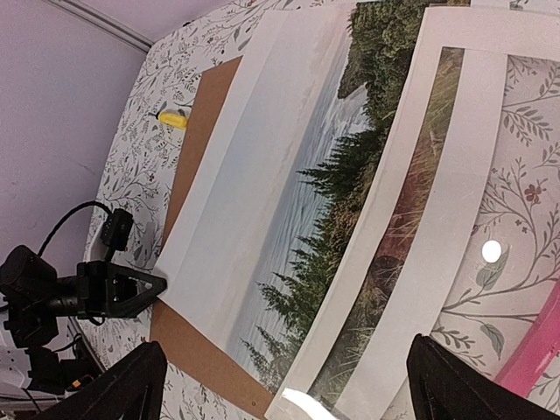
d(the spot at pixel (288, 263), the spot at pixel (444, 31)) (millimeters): 246
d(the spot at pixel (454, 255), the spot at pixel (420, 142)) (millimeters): 85
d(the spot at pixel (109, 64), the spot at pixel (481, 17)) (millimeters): 775
